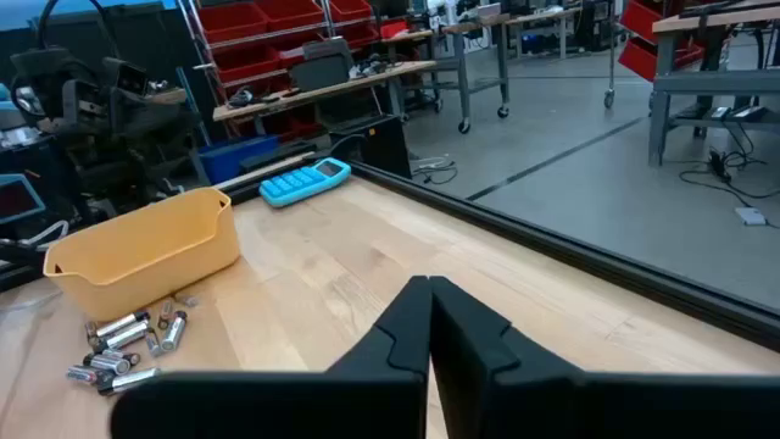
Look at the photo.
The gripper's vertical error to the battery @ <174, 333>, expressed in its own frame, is 18.8 centimetres down.
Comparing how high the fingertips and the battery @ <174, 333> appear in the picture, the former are higher.
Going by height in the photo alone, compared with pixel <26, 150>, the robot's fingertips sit lower.
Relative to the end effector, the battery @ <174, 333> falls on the left.
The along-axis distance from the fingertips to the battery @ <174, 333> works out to 23.6 centimetres.
